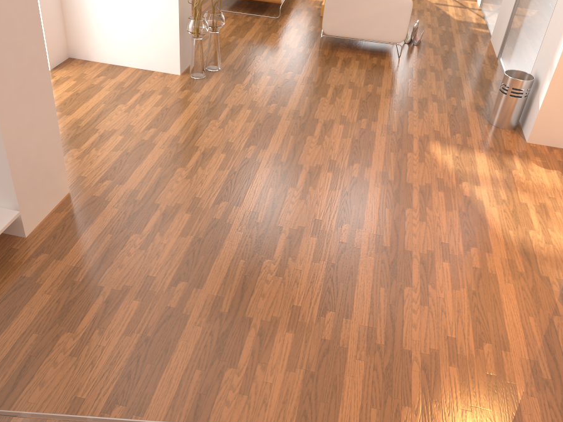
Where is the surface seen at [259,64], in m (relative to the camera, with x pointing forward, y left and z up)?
(5.66, 0.23, 1.48)

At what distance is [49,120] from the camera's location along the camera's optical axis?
320 centimetres

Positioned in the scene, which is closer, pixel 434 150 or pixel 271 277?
pixel 271 277

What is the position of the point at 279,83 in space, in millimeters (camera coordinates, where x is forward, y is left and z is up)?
(5324, 15, 1217)

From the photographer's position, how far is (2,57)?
2693 millimetres

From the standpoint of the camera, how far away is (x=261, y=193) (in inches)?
148

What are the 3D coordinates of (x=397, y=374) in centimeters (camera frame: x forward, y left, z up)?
(260, -54, -77)

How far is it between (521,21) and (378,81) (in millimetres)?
1644

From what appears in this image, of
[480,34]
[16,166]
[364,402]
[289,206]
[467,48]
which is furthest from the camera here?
[480,34]

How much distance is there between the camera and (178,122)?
4493 mm

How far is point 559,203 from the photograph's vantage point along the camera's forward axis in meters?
3.98

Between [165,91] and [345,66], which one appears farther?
[345,66]

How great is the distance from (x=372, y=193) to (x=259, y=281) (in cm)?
123

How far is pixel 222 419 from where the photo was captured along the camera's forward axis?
2326mm

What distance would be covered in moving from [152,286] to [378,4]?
166 inches

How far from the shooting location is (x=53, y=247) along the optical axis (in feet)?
10.3

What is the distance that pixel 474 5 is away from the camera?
27.5ft

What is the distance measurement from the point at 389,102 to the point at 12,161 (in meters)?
3.40

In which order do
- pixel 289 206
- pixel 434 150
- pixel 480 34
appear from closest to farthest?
pixel 289 206, pixel 434 150, pixel 480 34

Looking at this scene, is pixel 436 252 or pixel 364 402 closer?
pixel 364 402

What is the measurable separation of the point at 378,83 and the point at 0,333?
415 centimetres

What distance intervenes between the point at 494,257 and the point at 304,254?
1171mm

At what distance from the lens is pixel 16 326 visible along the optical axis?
2638 mm
